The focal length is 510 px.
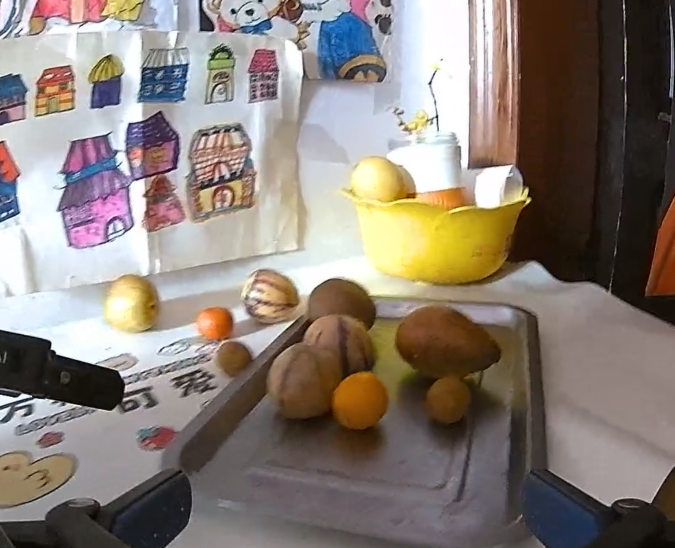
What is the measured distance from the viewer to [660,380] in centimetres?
33.9

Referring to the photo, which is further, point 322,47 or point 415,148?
point 322,47

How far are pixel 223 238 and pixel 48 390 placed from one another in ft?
1.339

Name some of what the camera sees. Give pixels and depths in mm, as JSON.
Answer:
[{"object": "striped melon", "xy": [268, 296], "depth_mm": 448}, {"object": "metal tray", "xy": [391, 467], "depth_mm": 262}, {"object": "brown nut-like fruit", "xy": [234, 358], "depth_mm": 368}, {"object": "golden apple", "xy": [131, 303], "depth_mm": 434}, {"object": "tabletop", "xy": [610, 358], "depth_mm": 379}]

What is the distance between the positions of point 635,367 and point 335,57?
47.7cm

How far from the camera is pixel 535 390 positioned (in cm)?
30.2

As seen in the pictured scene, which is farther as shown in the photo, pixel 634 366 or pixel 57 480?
pixel 634 366

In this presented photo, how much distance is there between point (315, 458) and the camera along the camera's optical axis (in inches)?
10.73

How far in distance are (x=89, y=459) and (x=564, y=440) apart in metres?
0.288

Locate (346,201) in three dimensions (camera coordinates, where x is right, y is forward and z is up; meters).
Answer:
(0.011, 0.651, 0.093)

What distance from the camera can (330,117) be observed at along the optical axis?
61.2 cm

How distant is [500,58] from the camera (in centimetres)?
57.9

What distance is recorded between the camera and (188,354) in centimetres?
41.2

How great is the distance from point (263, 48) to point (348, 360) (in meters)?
0.376

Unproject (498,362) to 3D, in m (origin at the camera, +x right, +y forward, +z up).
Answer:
(0.122, 0.372, -0.065)

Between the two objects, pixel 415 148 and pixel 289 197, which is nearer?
pixel 415 148

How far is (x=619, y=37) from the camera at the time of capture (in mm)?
648

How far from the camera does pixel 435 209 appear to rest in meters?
0.488
